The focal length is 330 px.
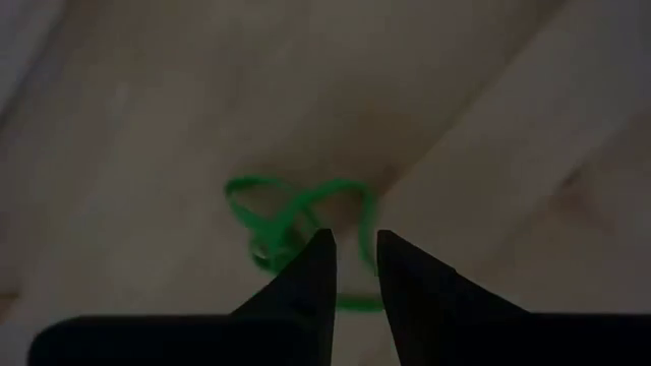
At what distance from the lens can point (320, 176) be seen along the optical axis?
0.13 m

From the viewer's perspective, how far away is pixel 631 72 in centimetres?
11.1

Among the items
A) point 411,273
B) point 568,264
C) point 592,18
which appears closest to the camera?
point 411,273

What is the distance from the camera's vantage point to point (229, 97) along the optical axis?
12.3cm

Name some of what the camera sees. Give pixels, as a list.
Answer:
- green rubber band (290, 212)

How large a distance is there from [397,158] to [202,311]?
107 millimetres

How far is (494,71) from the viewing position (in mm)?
114

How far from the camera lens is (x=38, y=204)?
13.9 cm

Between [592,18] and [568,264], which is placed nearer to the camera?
[592,18]

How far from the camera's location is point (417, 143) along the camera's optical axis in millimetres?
122

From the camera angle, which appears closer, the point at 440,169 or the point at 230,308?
the point at 440,169

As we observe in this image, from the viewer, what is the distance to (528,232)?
12.6 cm

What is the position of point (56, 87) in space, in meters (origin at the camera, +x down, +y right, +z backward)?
(-0.038, -0.106, -0.127)

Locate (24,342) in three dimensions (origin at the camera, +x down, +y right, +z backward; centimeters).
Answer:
(7.5, -14.5, -15.6)

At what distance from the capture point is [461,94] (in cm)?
11.6

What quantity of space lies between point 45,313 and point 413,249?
0.566ft

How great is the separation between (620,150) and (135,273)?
0.20 m

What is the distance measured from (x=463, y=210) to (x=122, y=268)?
0.478ft
